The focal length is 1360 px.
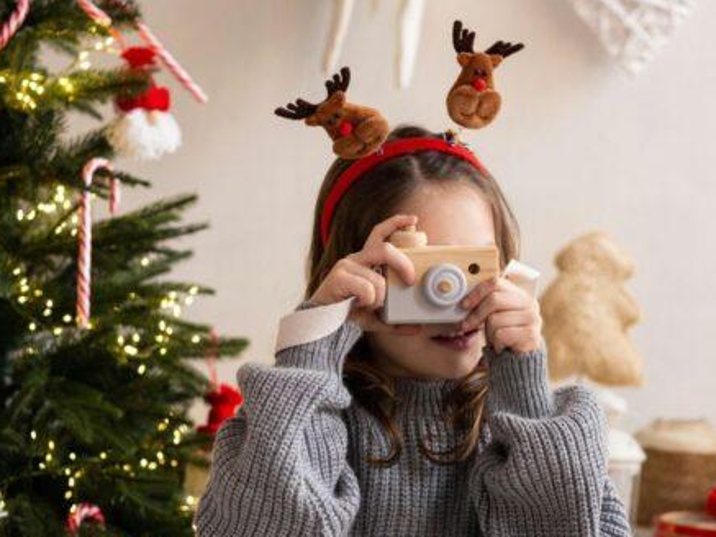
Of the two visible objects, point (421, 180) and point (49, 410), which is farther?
point (49, 410)

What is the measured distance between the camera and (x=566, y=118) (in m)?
2.51

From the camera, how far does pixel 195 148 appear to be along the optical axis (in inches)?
97.8

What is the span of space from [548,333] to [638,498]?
1.08 feet

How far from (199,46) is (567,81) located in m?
0.68

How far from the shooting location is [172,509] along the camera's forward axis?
1803mm

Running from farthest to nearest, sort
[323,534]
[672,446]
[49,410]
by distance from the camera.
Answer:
[672,446]
[49,410]
[323,534]

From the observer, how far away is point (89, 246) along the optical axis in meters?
1.77

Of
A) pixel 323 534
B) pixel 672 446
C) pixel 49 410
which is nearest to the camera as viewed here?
pixel 323 534

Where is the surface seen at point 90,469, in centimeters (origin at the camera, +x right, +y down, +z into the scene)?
(-34, 26, 178)

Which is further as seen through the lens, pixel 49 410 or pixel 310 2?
pixel 310 2

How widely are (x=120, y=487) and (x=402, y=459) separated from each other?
72cm

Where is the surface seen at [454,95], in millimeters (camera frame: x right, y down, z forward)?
(82, -146, 1150)

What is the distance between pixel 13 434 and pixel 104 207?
74cm

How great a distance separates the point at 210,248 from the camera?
8.26ft

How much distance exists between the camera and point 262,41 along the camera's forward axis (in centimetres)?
248

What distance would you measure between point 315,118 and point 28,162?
74 cm

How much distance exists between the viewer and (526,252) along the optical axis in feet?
8.25

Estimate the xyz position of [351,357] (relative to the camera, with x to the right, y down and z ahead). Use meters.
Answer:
(-0.01, 0.08, 1.22)

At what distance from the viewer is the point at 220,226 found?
2514 mm

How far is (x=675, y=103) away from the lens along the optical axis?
2.50 metres

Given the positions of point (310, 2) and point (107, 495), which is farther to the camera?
point (310, 2)

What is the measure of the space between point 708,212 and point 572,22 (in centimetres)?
43
